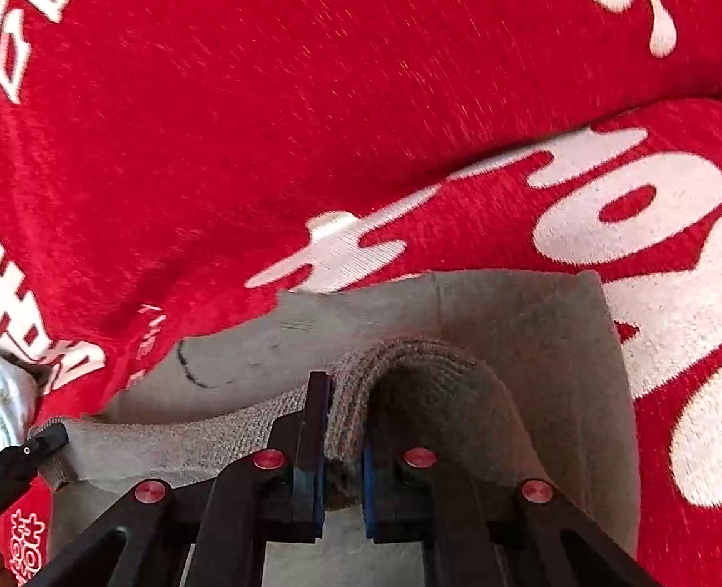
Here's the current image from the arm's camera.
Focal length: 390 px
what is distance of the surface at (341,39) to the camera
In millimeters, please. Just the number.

179

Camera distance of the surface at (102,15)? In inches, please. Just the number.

6.8

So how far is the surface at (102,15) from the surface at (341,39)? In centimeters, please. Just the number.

18.0

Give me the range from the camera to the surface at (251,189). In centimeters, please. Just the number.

24.7

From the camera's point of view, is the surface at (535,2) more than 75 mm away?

yep

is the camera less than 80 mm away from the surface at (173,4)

nope

